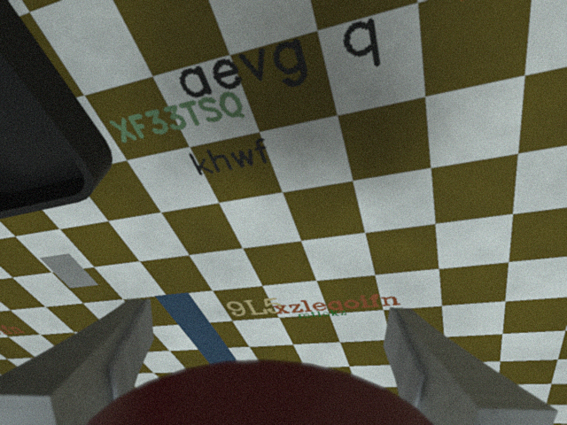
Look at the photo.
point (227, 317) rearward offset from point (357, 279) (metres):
0.046
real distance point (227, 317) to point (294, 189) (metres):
0.133
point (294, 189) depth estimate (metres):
0.204
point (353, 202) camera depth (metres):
0.205
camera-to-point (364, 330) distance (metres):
0.282
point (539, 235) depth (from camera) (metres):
0.204
